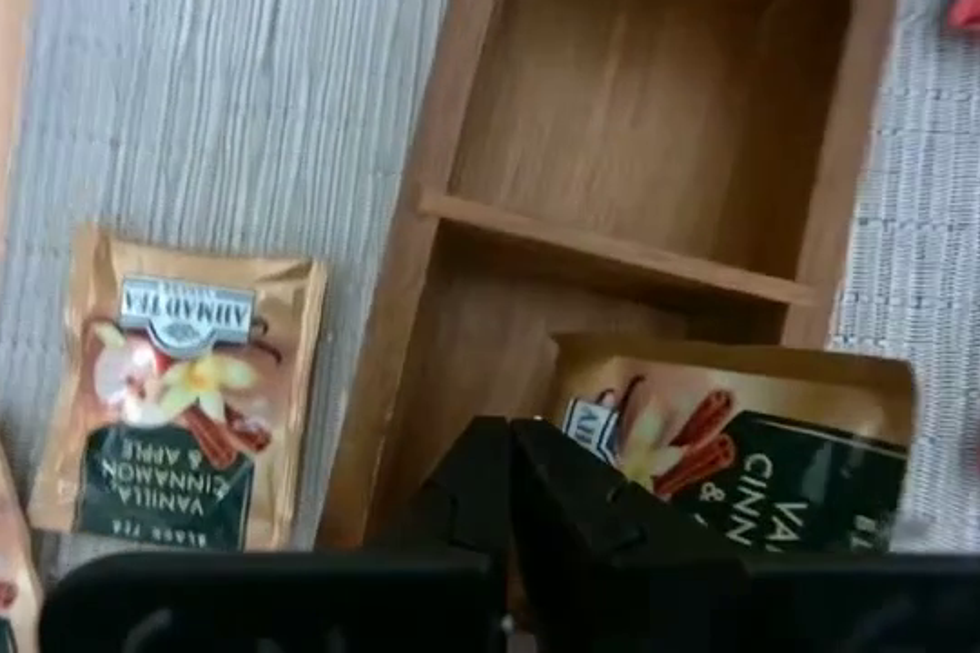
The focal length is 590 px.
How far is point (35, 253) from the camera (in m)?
0.155
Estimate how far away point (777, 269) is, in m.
0.117
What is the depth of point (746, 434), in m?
0.090
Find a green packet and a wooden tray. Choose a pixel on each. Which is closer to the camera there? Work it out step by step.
Green packet: pixel (759, 434), depth ≈ 8.9 cm
Wooden tray: pixel (630, 187), depth ≈ 15.1 cm
Depths: 8.9 < 15.1
Closer to the camera: green packet
